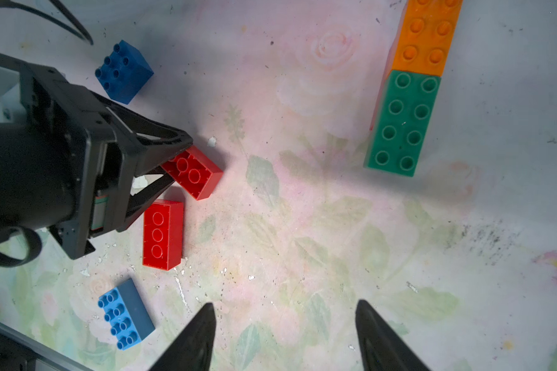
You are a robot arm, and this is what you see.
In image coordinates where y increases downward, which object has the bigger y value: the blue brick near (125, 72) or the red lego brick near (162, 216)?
The red lego brick.

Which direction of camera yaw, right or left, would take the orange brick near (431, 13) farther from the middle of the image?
Left.

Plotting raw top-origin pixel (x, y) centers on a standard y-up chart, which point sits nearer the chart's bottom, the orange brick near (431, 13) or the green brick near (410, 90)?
The orange brick.

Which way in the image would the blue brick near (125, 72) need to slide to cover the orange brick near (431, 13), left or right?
Right.

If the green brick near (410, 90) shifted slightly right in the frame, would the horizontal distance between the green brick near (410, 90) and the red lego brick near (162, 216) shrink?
No.

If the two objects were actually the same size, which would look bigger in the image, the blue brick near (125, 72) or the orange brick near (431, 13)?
The orange brick.

